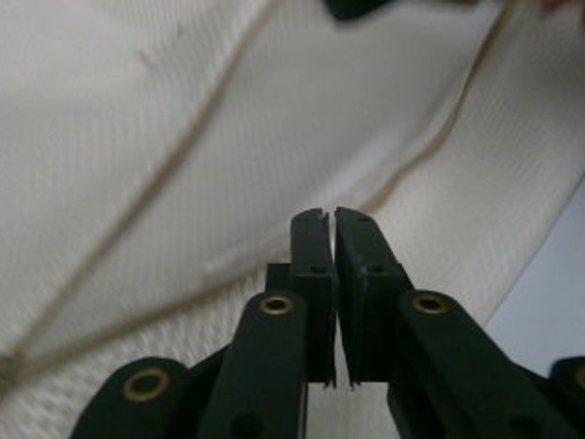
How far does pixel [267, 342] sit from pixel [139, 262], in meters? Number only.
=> 0.113
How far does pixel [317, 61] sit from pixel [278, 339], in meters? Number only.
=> 0.208
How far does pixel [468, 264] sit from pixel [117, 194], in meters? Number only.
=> 0.153
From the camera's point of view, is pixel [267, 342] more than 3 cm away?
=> yes
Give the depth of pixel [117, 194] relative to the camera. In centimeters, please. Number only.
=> 17.4
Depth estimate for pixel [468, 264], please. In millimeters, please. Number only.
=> 164
